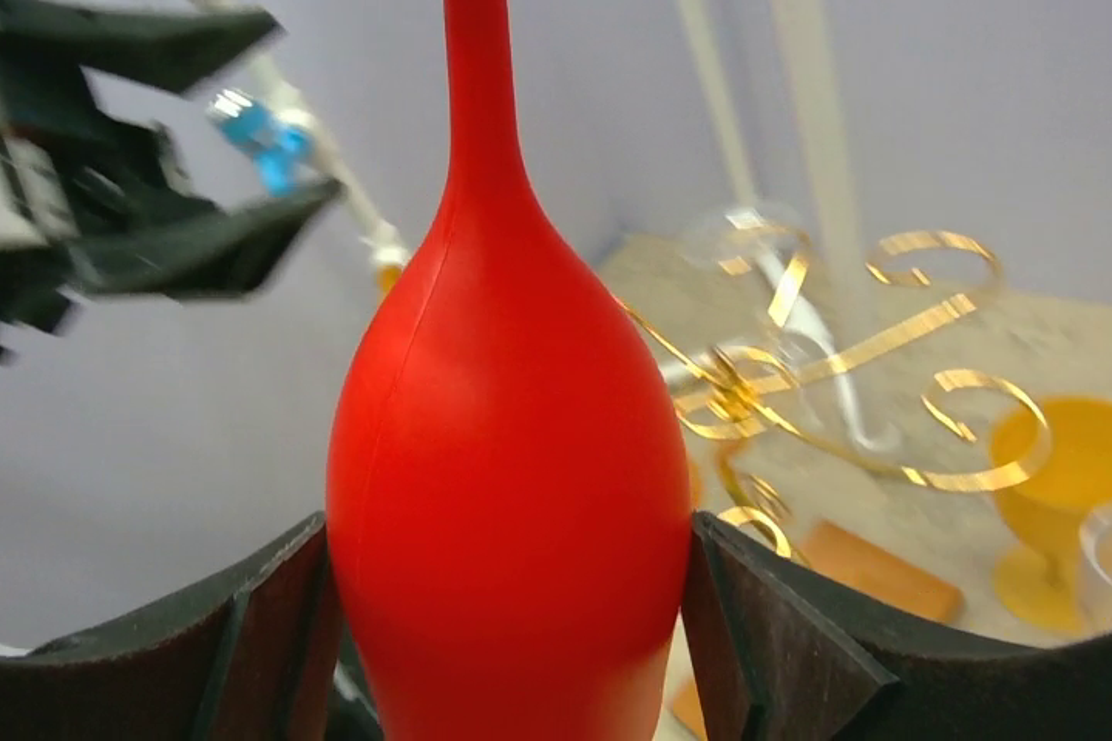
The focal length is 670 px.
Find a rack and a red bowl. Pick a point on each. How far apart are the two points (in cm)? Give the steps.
Rack: at (739, 394), depth ≈ 32.8 cm
Red bowl: at (507, 465), depth ≈ 9.3 cm
Offset in the image plane ≈ 10.7 cm
Depth offset = 32.8 − 9.3 = 23.5 cm
Total distance = √(offset in the image plane² + depth offset²) = √(10.7² + 23.5²) = 25.8 cm
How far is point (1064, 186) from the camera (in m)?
0.593
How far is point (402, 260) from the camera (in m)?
0.649
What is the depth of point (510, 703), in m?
0.101
